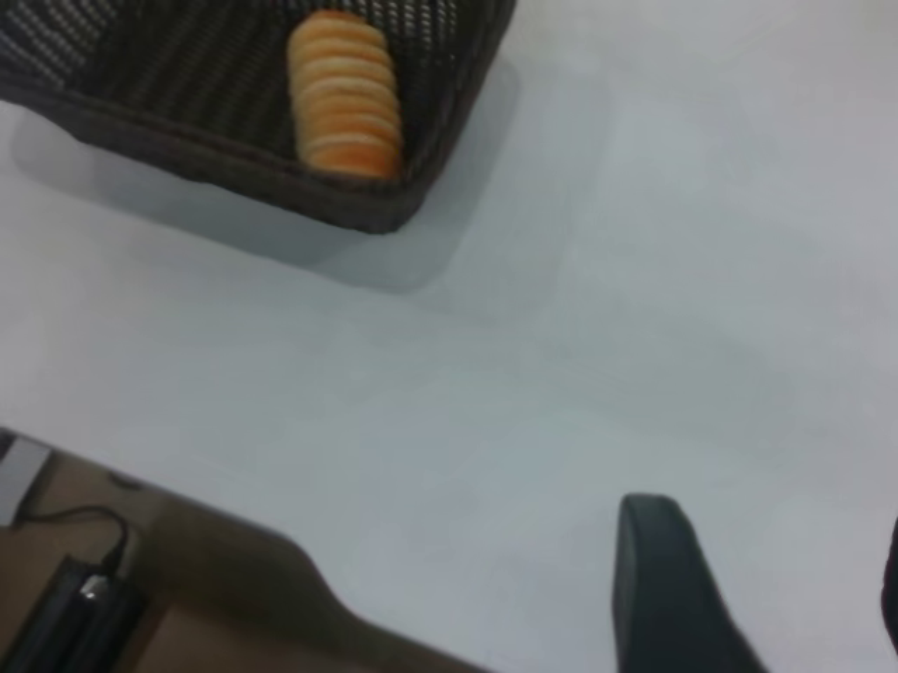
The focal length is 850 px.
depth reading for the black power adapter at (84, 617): 122 centimeters
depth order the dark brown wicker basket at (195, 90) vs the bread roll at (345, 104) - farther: The dark brown wicker basket
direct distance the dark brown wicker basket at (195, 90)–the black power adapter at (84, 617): 92 centimeters
